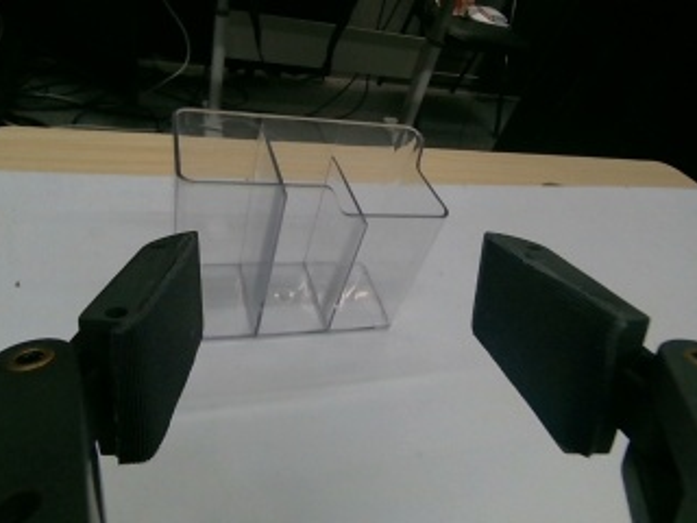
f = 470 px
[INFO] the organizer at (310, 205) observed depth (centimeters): 20
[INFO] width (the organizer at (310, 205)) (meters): 0.12
